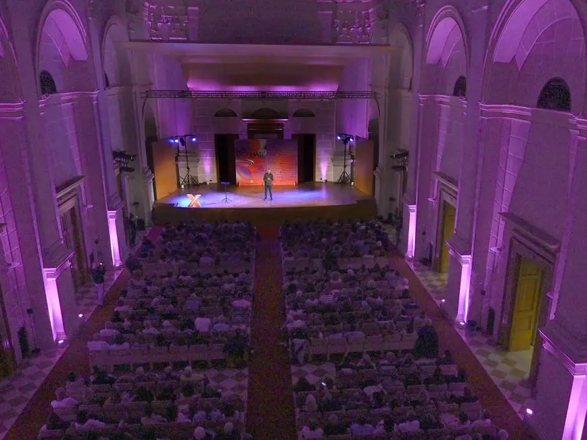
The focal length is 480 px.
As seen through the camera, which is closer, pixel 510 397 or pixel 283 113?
pixel 510 397

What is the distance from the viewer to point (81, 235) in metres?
14.8

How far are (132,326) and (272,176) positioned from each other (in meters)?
12.6

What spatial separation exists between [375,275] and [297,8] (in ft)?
43.8

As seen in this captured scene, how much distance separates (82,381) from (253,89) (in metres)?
18.6

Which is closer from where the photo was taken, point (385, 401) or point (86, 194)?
point (385, 401)

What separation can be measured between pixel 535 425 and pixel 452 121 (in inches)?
344

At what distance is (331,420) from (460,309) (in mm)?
6037

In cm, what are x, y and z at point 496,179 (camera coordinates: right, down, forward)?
(476, -95, 1125)

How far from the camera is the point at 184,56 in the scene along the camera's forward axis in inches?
892

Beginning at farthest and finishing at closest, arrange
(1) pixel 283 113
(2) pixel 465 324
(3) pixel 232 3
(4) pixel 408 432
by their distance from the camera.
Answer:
(1) pixel 283 113
(3) pixel 232 3
(2) pixel 465 324
(4) pixel 408 432

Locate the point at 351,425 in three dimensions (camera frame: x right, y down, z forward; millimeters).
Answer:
(939, 3301, 7681)

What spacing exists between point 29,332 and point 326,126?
61.0 feet

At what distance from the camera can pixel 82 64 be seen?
13.9m

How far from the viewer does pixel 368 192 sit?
22443mm

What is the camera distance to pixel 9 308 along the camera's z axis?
34.4 ft

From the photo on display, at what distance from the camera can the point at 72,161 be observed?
14358mm

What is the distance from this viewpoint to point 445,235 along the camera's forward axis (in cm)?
1537

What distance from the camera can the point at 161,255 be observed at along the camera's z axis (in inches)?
602

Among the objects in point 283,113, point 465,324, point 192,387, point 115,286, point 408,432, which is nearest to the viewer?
point 408,432

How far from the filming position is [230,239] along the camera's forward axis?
16684mm

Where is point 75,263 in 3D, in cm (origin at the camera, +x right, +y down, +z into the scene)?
(-673, 133, 1474)

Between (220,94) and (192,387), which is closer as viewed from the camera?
(192,387)
